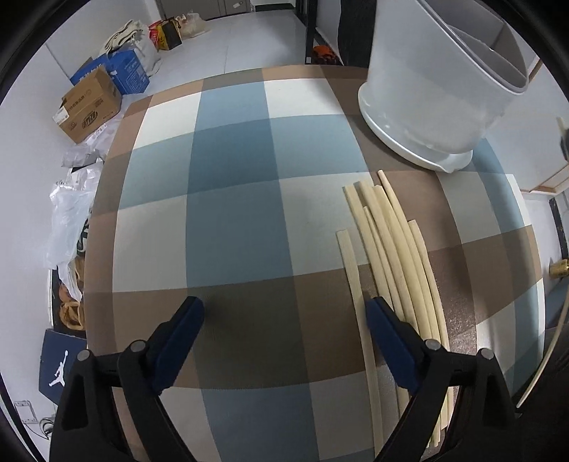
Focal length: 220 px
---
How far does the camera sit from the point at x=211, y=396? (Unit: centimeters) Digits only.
10.1

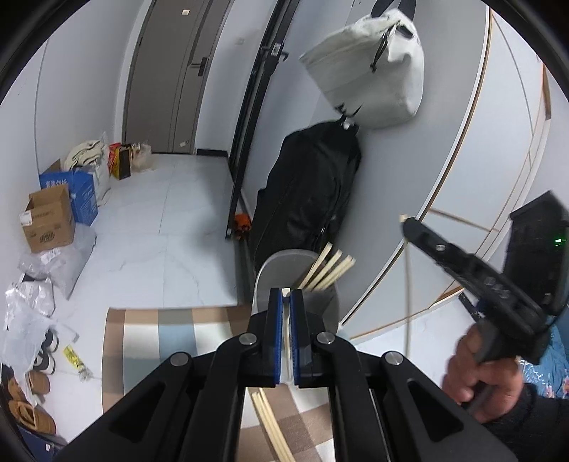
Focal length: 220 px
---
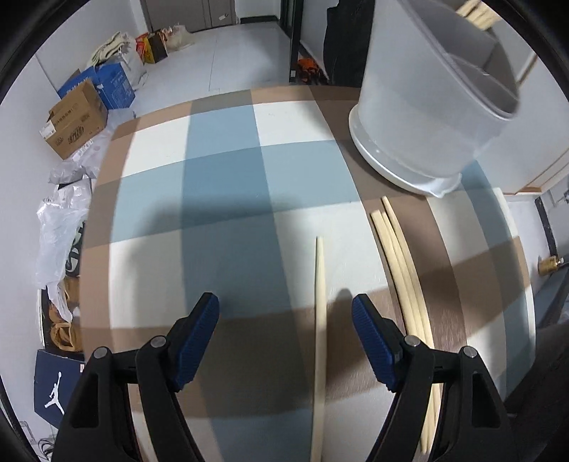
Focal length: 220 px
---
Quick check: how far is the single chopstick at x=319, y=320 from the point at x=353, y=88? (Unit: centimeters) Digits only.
23.6

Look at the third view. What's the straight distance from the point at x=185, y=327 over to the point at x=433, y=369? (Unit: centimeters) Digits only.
9.8

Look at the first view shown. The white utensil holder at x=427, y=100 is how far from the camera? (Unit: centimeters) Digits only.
8.5

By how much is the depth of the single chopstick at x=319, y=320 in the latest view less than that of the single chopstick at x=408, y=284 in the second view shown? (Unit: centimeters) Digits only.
44.5

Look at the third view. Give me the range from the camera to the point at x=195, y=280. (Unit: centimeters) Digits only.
12.5

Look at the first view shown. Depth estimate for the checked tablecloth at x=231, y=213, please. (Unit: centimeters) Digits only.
13.3

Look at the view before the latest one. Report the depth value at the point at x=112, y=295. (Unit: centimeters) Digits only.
65.2

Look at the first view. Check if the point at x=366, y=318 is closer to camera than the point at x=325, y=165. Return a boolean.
True

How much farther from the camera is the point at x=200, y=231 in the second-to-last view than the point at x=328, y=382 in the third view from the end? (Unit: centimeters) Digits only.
103.2

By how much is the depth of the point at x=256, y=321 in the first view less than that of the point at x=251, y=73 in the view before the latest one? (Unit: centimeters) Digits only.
138.8

